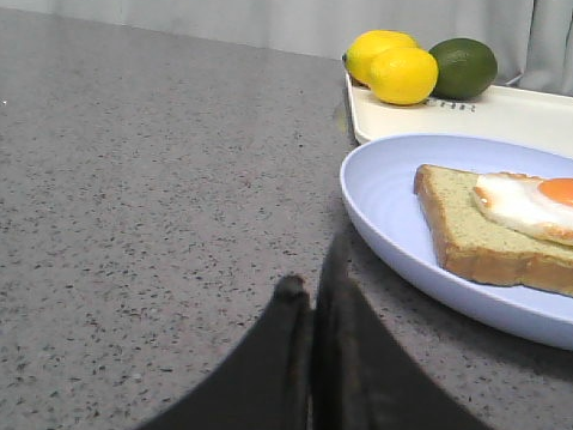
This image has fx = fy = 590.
1. need distance the spot at pixel (x=559, y=185) to the spot at pixel (x=530, y=215)
Answer in inches.
1.9 inches
2. Depth reading at the spot at pixel (x=331, y=175) in inches?
16.1 inches
3. For this photo, is the spot at pixel (x=559, y=185) or the spot at pixel (x=456, y=380) closer to the camera?
The spot at pixel (x=456, y=380)
4. How far away from the viewer does the spot at pixel (x=530, y=215) sit in inches?
12.1 inches
5. How far away does the spot at pixel (x=128, y=397) sit from the point where this was shot in inches?
8.2 inches
6. Order the spot at pixel (x=195, y=381) and the spot at pixel (x=422, y=344) by distance to the camera: which is closest?
The spot at pixel (x=195, y=381)
